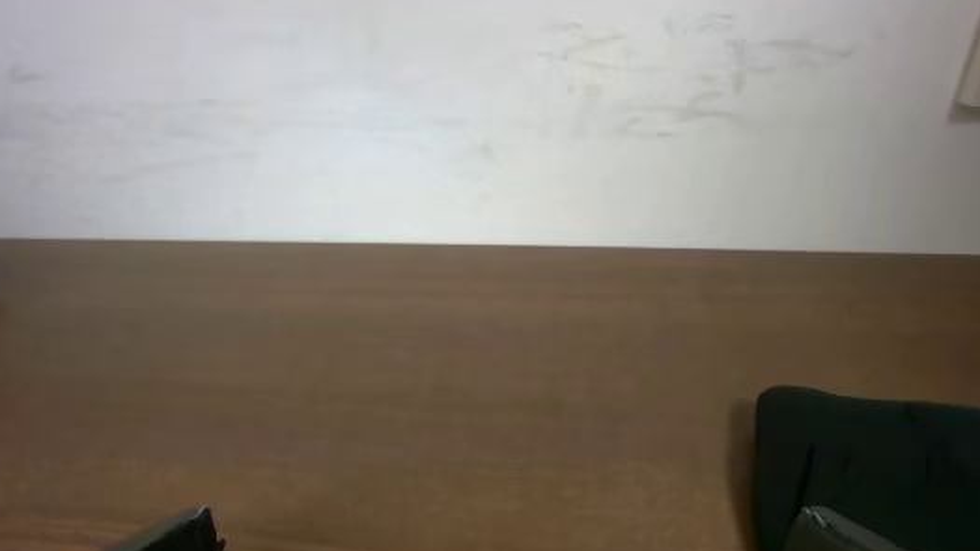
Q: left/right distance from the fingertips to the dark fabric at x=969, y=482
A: right: 236 millimeters
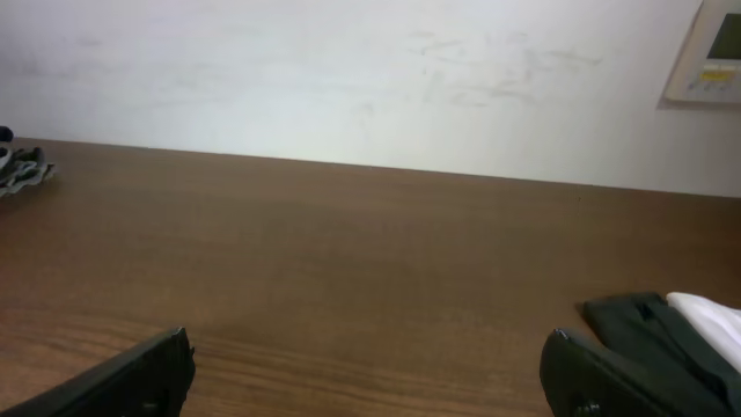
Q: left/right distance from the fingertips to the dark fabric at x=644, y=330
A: right: 229 millimeters
